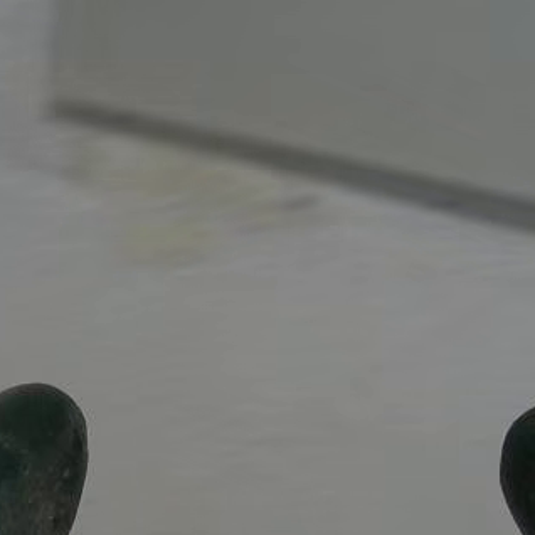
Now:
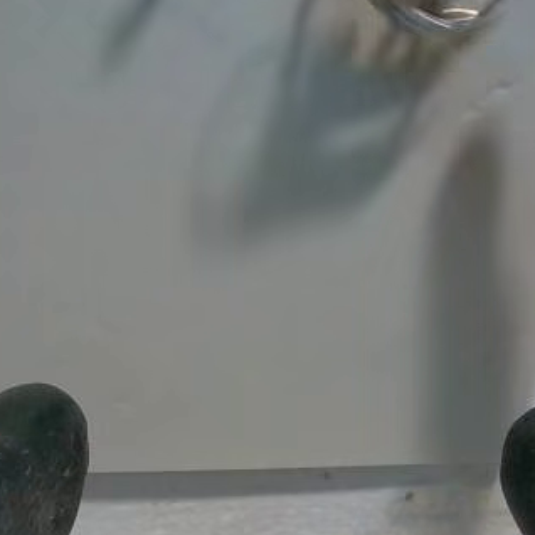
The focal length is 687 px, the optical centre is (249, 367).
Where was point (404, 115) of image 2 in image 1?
out of view
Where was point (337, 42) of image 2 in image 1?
out of view
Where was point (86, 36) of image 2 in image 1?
out of view
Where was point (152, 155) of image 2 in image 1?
out of view
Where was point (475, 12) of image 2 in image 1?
out of view
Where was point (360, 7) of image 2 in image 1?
out of view
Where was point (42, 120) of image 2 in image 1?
out of view
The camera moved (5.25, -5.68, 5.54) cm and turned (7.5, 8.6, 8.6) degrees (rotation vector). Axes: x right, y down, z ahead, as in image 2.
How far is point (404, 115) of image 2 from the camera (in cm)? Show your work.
Same point in image 1: out of view, so can't triangulate
Depth by eye ≈ 18.1 cm
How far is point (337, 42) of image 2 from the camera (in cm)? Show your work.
Same point in image 1: out of view, so can't triangulate
Depth by eye ≈ 17.0 cm
